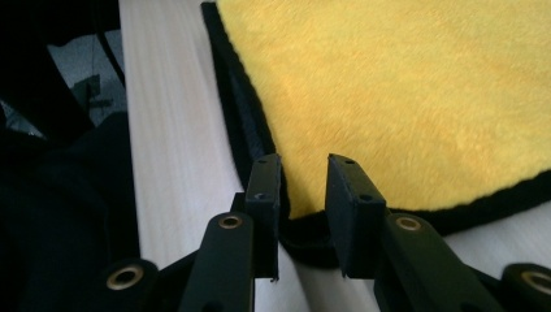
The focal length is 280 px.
### I need to know if pixel column 260, row 243 is closer than 5 inches to the camera.
yes

### Of the two, pixel column 337, row 86 and pixel column 174, row 282, which one is farther back?
pixel column 337, row 86

### Depth-wise, how much farther is pixel column 272, row 96 than pixel column 385, row 232 (inches)? A rough figure will do. Leave out the unit.
4

### Say which is more distant from the camera: pixel column 69, row 268 or pixel column 125, row 204.
pixel column 125, row 204

### Straight-line distance, pixel column 272, row 96 to pixel column 125, row 204 (inches)? A rough figure will do. Leave out the unit.
6

